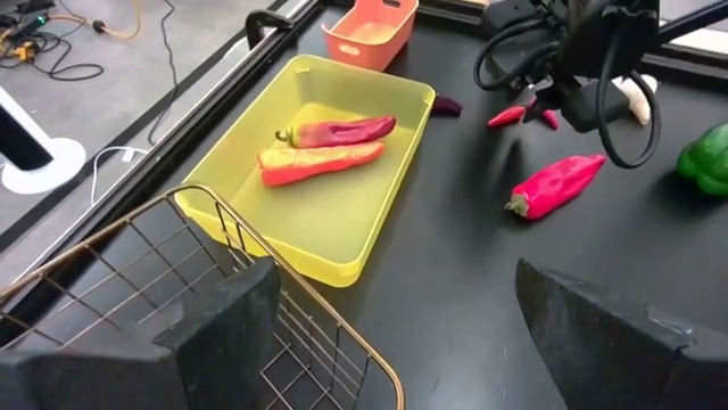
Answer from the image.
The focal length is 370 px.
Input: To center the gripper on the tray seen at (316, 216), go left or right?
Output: left
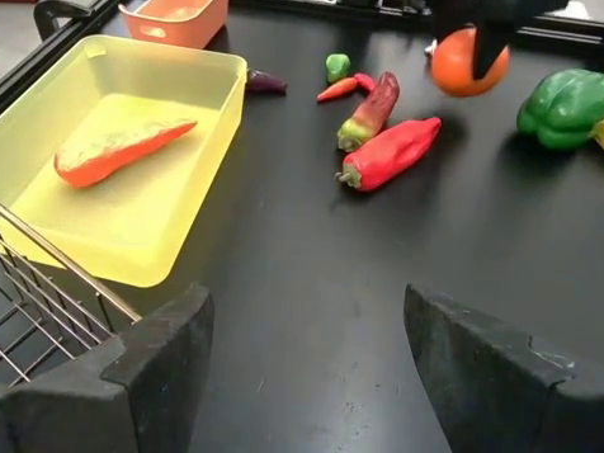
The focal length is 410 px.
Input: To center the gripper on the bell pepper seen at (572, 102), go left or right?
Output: right
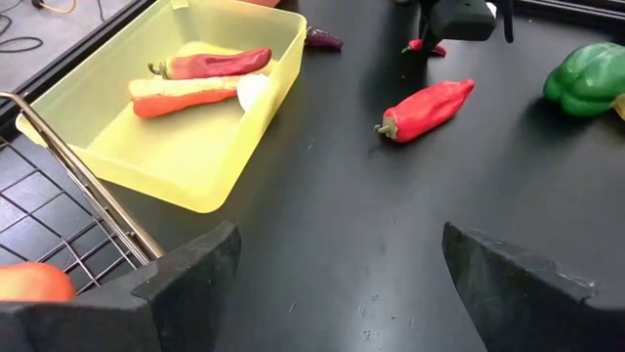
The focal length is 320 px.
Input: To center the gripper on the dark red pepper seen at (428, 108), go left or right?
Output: right
